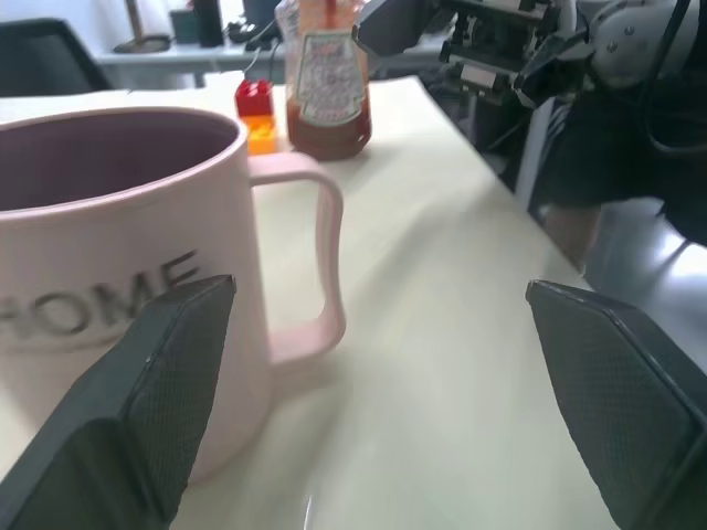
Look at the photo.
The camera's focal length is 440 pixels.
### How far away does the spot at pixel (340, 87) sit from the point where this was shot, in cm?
35.5

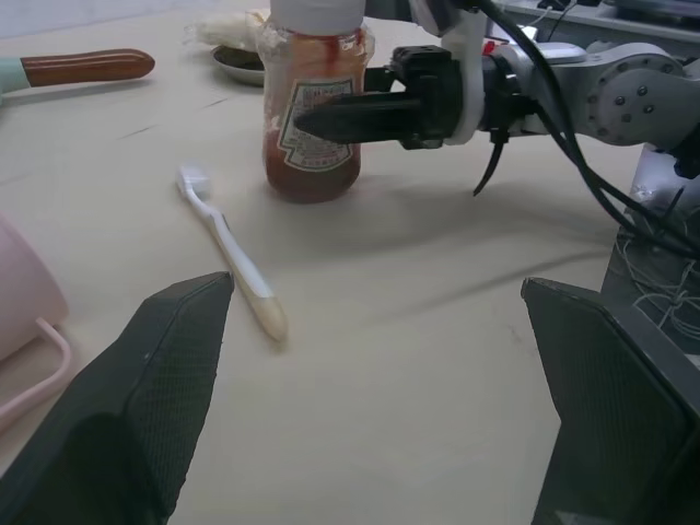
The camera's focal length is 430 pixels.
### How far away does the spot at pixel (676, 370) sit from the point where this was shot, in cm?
6.1

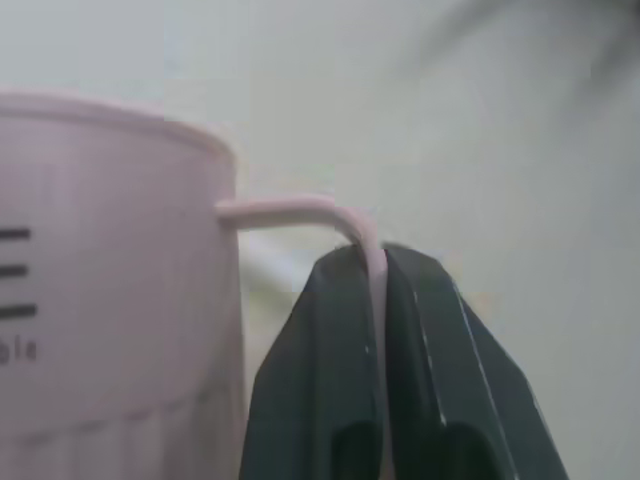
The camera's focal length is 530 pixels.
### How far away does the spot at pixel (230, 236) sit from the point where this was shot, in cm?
10.0

